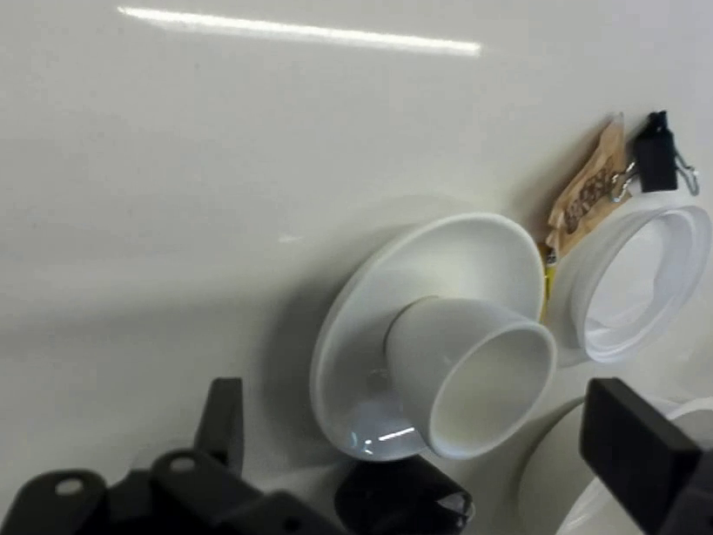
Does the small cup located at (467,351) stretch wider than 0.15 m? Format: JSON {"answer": false}
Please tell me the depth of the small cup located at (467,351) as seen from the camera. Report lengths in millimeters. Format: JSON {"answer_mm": 222}
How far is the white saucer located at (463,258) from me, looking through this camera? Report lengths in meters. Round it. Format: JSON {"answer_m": 0.26}
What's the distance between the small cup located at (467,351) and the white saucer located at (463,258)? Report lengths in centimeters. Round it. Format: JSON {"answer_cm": 6}
